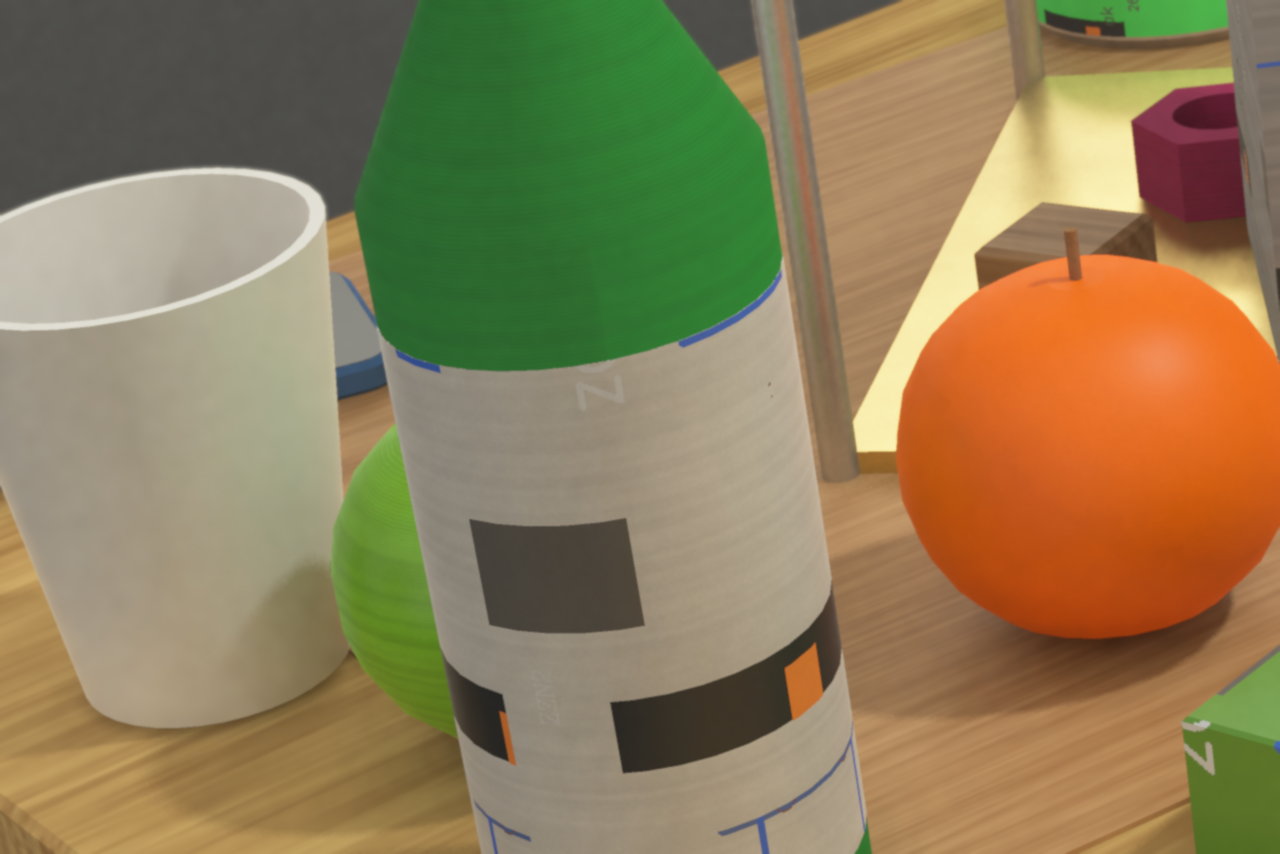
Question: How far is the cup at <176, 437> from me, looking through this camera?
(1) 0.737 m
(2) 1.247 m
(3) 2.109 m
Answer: (1) 0.737 m

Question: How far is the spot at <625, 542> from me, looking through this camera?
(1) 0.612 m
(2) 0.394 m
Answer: (1) 0.612 m

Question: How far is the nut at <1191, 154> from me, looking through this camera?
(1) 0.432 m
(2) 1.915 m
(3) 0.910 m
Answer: (3) 0.910 m

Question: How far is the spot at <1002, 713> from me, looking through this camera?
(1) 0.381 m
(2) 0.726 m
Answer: (2) 0.726 m

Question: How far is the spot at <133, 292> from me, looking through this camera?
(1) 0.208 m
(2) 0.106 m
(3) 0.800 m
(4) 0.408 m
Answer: (3) 0.800 m

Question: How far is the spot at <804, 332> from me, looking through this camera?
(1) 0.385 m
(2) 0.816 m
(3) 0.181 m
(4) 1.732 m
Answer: (2) 0.816 m

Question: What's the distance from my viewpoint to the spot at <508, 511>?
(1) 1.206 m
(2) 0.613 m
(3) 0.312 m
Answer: (2) 0.613 m

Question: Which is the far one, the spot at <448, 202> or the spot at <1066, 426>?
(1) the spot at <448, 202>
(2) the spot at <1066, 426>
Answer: (2) the spot at <1066, 426>

